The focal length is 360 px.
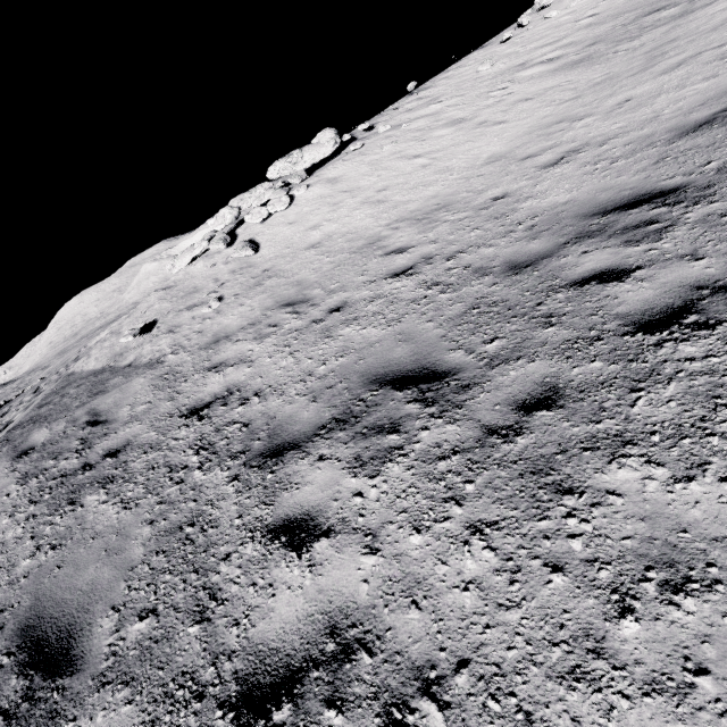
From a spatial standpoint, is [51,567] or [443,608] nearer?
[443,608]

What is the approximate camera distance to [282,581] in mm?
2814

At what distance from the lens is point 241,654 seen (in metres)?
2.52

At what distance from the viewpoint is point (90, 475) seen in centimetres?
521

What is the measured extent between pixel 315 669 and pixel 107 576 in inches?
104

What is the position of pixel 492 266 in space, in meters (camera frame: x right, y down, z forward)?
(1.94, -1.46, 5.46)

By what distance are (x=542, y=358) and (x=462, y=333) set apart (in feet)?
3.63

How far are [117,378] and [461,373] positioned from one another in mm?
7829

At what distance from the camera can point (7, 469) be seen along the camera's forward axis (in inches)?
240

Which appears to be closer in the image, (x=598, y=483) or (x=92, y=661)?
(x=598, y=483)

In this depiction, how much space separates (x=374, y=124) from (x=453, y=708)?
19666 millimetres

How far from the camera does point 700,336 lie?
285 centimetres

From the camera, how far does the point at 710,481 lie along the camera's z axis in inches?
81.5

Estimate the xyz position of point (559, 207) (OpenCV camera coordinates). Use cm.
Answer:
(326, -260, 605)

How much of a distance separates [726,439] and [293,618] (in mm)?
3014

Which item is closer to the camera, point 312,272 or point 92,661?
point 92,661

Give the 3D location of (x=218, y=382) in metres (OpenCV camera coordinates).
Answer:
(-2.42, 0.31, 6.07)

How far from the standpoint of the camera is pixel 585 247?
4.71 metres

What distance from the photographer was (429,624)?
7.06ft

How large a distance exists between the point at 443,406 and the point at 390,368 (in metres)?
1.10

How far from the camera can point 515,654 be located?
1877 mm

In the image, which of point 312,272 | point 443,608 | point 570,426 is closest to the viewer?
point 443,608

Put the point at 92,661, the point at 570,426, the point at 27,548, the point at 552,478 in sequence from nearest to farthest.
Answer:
the point at 552,478 < the point at 570,426 < the point at 92,661 < the point at 27,548
